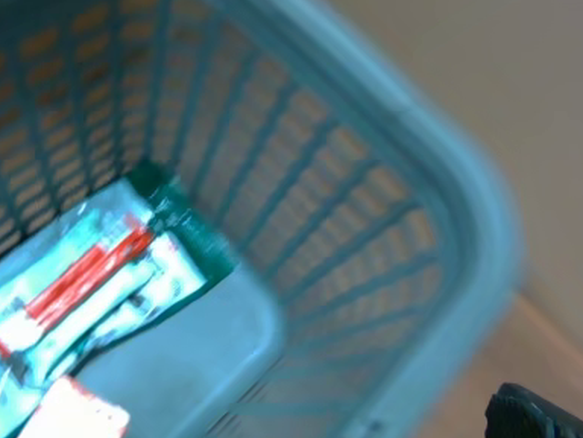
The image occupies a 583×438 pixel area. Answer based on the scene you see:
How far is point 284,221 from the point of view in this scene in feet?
1.28

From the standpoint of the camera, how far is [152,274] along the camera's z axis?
1.394 ft

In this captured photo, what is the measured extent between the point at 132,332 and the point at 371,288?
0.672ft

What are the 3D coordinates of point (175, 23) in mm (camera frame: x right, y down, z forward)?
(-76, -127, 319)

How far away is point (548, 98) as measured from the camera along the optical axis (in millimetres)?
464

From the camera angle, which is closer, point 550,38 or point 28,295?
point 28,295

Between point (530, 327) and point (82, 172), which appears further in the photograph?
point (530, 327)

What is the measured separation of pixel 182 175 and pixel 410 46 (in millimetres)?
267

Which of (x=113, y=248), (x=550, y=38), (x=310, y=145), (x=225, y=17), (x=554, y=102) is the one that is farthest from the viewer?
(x=554, y=102)

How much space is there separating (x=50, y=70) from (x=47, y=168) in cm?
9.4

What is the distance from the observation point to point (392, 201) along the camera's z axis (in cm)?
30.5

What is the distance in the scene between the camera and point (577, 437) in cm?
7.4

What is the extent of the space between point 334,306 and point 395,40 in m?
0.30

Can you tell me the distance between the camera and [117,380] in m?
0.39

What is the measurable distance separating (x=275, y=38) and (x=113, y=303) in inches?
9.66

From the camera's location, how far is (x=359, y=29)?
0.55 meters

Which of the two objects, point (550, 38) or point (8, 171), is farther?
point (550, 38)

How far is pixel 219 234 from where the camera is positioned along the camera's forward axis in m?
0.47

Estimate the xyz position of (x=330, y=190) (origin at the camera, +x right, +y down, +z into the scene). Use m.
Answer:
(0.025, -0.018, 0.337)

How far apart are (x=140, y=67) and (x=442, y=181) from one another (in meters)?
0.23

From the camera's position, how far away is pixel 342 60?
275 mm

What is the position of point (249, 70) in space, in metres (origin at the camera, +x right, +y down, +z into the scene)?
(-0.028, -0.095, 0.320)

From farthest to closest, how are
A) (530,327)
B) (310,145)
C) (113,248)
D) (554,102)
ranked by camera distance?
(530,327), (554,102), (113,248), (310,145)
